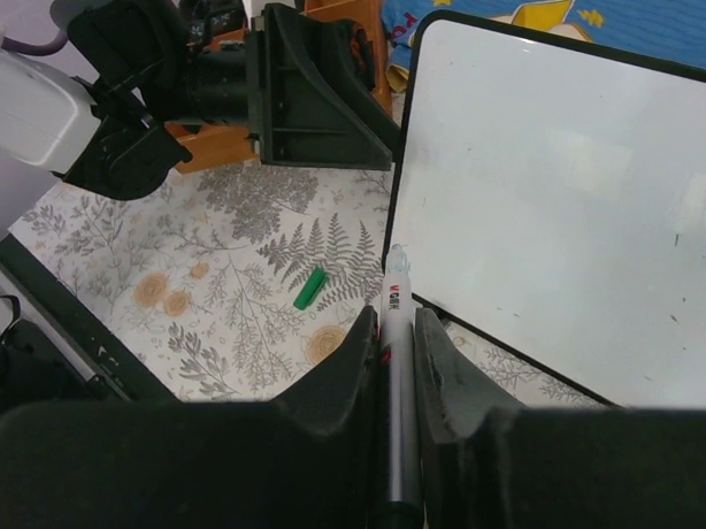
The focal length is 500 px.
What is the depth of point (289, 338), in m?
0.444
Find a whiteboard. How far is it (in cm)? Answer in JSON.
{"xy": [636, 221], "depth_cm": 27.9}
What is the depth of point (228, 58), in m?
0.346
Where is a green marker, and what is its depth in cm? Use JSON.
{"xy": [317, 276], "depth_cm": 46.0}
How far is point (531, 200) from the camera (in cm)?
31.3
